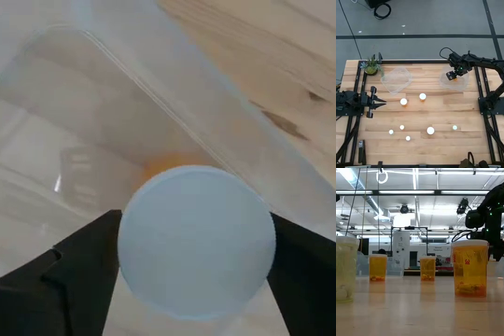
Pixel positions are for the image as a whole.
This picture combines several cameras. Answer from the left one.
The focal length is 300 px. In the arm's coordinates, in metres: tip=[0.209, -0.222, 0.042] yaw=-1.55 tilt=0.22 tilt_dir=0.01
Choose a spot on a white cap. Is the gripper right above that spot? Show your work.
White cap: pixel (134, 249)
Going straight down, the gripper lands at: (194, 222)
Offset right in the image ≈ -0.019 m
Offset up in the image ≈ 0.001 m
Image right, in the arm's axes = (cos(yaw), sin(yaw)) = (cos(-1.55), sin(-1.55)) = (0.021, -1.000)
Image up, in the arm's axes = (-sin(yaw), cos(yaw)) = (1.000, 0.021)
Move = offset right × image right + offset up × image up = -0.019 × (0.021, -1.000) + 0.001 × (1.000, 0.021) = (0.001, 0.019) m
New position = tip + move = (0.209, -0.222) + (0.001, 0.019) = (0.210, -0.203) m
Distance to move = √(0.001² + 0.019²) = 0.019 m
Lined up (within 0.02 m)? 0.019 < 0.02, so yes
